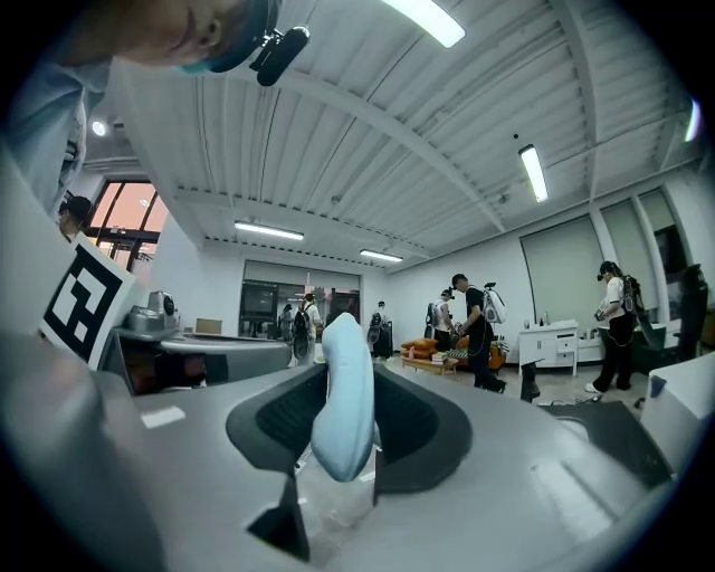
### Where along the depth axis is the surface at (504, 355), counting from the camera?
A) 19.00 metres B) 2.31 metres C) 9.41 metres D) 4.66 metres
B

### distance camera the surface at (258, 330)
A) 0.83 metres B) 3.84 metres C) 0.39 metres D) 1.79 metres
B

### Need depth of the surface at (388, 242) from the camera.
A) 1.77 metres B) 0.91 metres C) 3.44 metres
C

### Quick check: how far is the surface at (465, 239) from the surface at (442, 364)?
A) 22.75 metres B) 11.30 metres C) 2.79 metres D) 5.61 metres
C

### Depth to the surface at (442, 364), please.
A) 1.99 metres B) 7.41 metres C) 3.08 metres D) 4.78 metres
A

